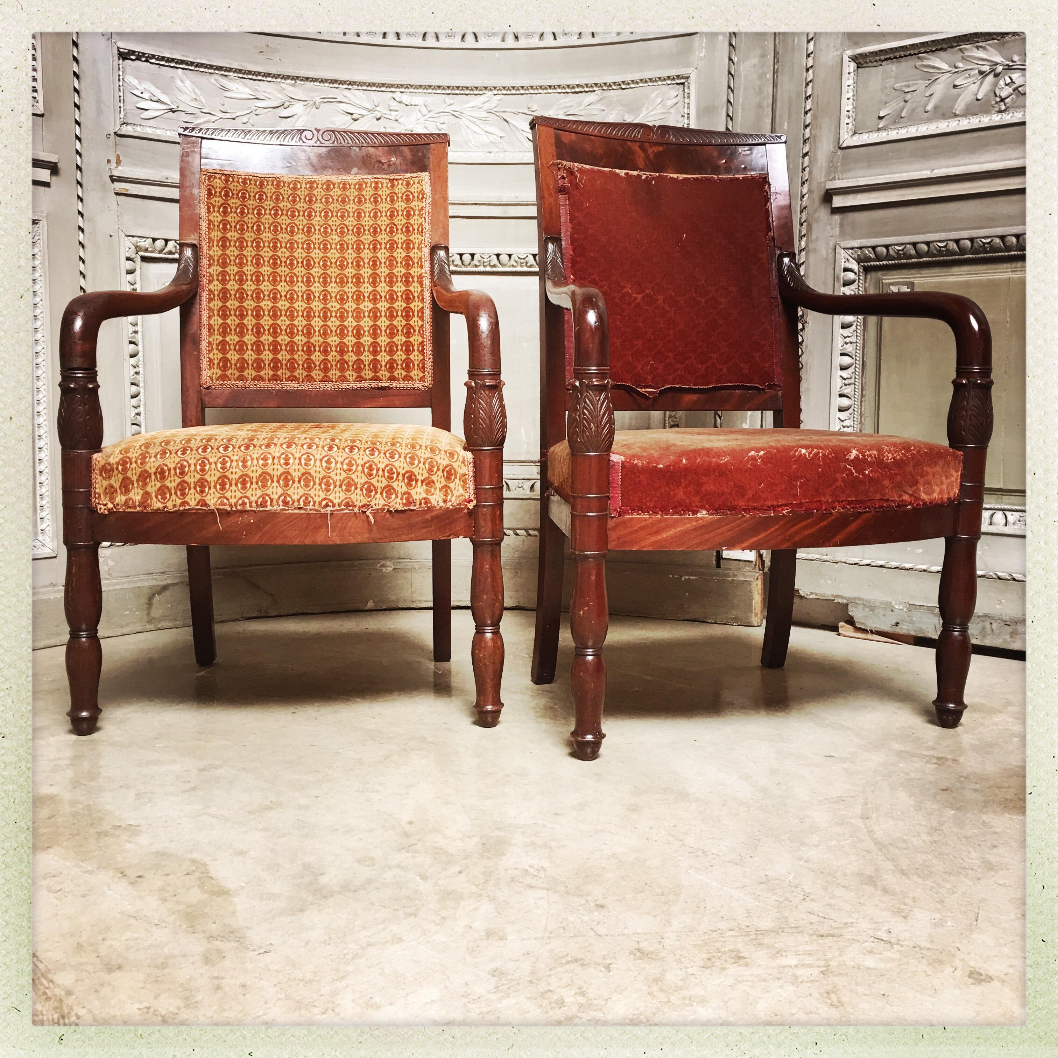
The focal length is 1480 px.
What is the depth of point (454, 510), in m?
2.060
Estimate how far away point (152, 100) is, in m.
2.648
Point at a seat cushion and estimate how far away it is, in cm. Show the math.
Position in the image: (766, 471)
Endpoints: (547, 471), (960, 471)
Apparent size = 960 − 547 = 413 px
Physical size ≈ 55.0 cm
Distance from the camera = focal length × physical size ÷ apparent size = 1480 × 55.0 ÷ 413 = 197.1 cm
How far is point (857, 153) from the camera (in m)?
2.673
